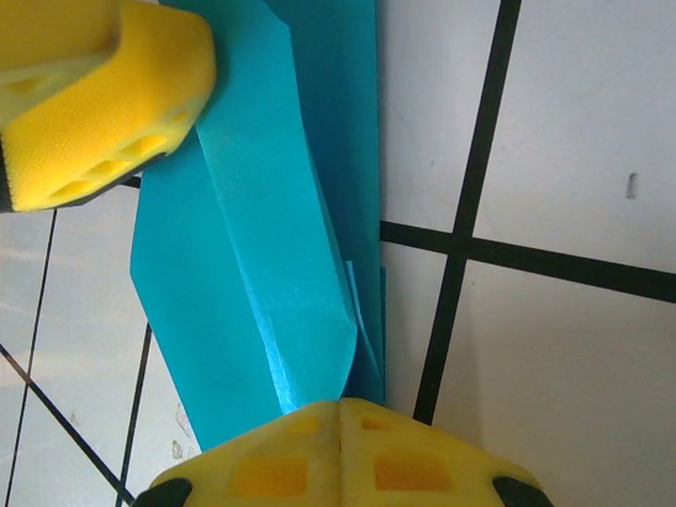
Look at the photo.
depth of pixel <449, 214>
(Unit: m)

0.090 m

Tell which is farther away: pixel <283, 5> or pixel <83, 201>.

pixel <83, 201>

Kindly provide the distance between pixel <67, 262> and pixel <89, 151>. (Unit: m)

0.120 m

